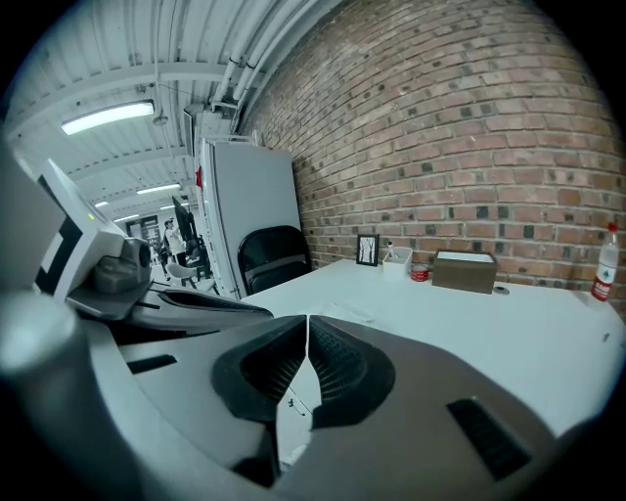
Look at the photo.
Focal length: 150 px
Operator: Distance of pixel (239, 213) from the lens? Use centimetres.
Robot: Roughly 73.7 cm.
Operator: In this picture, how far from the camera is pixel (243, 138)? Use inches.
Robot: Roughly 49.0 in.
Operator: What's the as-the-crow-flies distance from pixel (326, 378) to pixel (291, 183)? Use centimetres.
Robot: Roughly 100.4 cm.
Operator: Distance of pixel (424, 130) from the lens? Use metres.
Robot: Roughly 0.382 m.
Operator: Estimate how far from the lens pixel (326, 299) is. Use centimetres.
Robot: Roughly 46.0 cm.
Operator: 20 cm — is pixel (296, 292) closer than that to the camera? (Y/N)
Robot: N.
